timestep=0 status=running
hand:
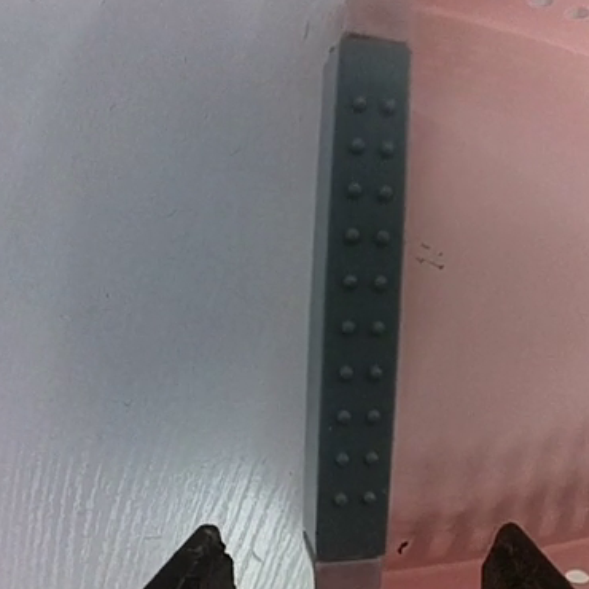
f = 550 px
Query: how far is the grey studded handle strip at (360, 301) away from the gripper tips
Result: Around 5.2 centimetres.
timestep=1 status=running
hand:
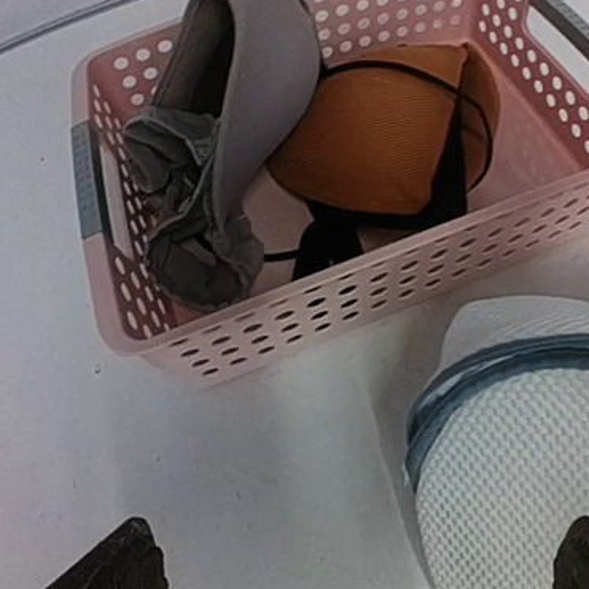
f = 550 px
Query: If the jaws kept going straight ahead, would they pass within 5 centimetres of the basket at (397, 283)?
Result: Yes.
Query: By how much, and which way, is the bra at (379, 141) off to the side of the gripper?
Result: 0.8 centimetres right.
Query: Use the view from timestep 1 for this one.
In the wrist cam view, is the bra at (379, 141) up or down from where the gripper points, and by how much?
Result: 3.1 centimetres up.
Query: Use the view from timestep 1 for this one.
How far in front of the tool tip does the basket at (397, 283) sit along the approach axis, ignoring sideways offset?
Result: Around 16.5 centimetres.
